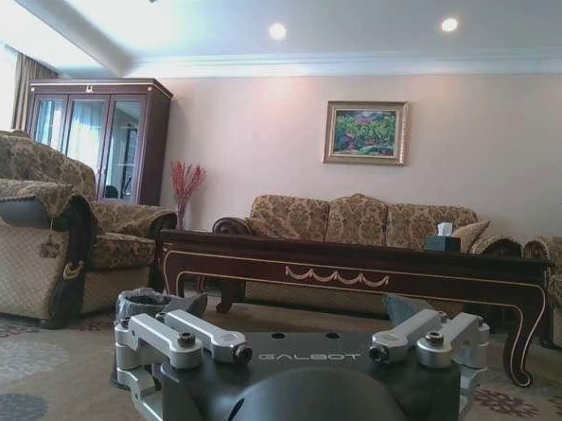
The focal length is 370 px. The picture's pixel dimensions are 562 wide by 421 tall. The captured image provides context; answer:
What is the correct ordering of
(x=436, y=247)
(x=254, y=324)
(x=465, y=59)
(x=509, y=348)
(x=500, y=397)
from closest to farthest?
(x=500, y=397) < (x=509, y=348) < (x=436, y=247) < (x=254, y=324) < (x=465, y=59)

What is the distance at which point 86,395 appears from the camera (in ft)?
3.354

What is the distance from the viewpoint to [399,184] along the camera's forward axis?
3561mm

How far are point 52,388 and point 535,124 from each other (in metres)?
4.016

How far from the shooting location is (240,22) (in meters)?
3.425

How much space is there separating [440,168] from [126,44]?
3.519m

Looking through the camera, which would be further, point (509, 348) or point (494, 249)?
point (494, 249)

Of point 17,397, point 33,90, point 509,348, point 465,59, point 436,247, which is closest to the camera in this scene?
point 17,397

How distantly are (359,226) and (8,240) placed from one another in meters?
2.529

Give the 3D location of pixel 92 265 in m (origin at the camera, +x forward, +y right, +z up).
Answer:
(1.829, -0.943, -0.275)

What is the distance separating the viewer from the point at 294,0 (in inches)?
119.79

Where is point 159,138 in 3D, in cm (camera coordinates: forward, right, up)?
(395.2, -130.0, 77.0)

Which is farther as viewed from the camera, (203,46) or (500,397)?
(203,46)

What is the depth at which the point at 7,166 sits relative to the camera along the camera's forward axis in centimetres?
195.2

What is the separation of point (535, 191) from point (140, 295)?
3471 millimetres

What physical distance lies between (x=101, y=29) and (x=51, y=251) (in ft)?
10.175

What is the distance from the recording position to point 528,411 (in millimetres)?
1193

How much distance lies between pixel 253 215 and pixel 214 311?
4.355 feet

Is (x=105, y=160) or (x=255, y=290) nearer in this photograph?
(x=255, y=290)

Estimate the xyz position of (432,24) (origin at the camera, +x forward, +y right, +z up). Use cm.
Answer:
(320.6, 131.6, 161.7)

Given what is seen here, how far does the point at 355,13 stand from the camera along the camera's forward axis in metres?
3.162

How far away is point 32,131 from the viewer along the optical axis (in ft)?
12.869

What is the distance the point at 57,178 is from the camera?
89.35 inches
